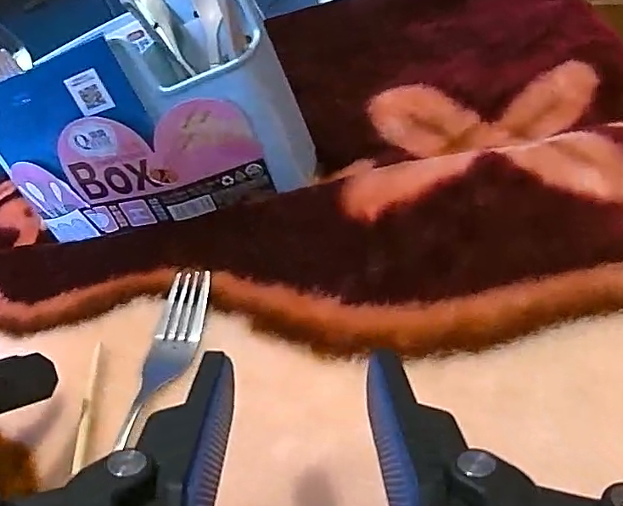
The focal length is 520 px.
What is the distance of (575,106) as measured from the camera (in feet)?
0.84

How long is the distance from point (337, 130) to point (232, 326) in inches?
6.12

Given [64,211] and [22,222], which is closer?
[64,211]

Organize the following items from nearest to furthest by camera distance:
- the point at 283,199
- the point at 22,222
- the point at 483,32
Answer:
the point at 283,199
the point at 483,32
the point at 22,222

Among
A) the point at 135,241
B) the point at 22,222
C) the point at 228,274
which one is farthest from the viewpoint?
the point at 22,222

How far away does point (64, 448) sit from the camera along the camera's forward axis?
0.19 metres

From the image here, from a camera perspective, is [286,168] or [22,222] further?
[22,222]

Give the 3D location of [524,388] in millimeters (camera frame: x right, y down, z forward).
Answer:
(66, 42, 148)

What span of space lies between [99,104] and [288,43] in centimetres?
25.2

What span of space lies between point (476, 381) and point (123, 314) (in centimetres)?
16.7

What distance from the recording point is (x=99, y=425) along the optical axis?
0.645ft

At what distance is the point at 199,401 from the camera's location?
0.326ft

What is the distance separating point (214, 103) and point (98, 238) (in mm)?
124

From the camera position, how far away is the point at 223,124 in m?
0.25

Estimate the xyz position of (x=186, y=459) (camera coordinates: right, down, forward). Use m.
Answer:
(-0.021, 0.036, 0.082)

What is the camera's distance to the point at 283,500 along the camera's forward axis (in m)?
0.15

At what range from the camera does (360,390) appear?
17.1cm

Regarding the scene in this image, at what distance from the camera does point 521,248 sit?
0.19 m

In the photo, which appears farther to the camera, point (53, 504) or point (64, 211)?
point (64, 211)

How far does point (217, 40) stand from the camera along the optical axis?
0.26 meters

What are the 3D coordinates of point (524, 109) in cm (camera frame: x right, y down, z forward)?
(12.1, -8.0, 26.9)

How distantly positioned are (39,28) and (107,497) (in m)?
0.95

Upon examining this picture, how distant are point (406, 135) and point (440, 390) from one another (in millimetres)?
177
